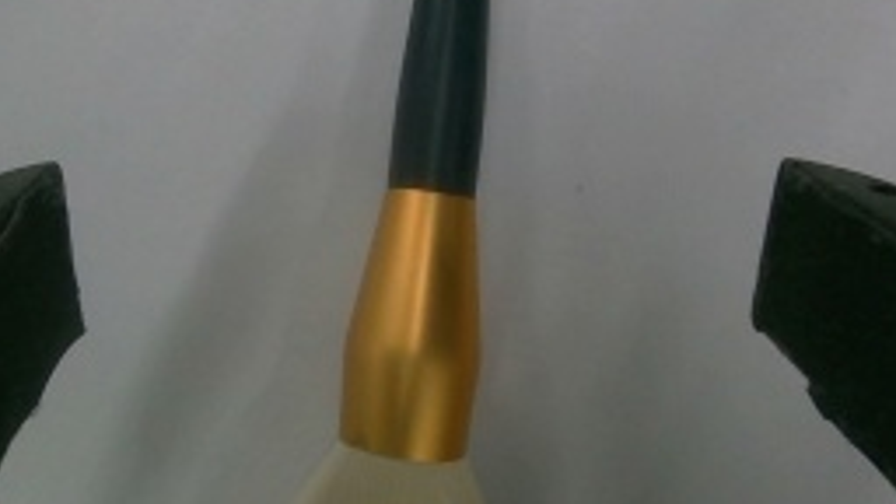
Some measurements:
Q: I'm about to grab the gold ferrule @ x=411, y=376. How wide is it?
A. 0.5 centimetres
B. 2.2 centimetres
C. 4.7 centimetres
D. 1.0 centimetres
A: B.
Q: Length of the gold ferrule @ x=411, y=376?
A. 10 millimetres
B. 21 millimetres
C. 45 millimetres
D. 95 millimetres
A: C.
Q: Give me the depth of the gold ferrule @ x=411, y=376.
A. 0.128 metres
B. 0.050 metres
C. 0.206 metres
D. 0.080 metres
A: A.
